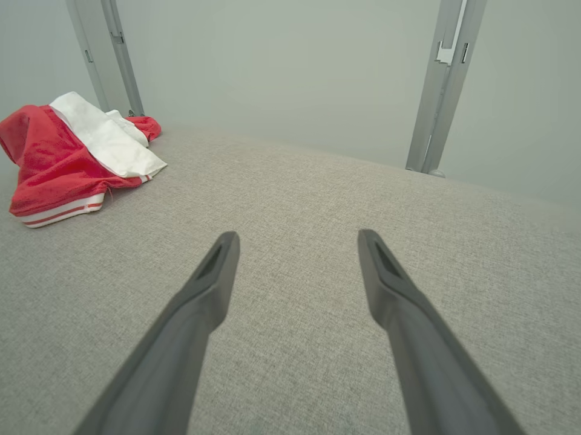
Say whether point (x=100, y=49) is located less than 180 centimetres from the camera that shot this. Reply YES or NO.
YES.

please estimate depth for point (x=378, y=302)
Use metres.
0.084 metres.

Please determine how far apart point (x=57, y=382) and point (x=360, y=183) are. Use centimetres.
33.8 centimetres.

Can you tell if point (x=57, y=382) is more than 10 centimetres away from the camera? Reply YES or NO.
YES.

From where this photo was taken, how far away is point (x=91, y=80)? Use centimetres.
96.0 centimetres.

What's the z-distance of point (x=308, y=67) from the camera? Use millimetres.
709 millimetres.

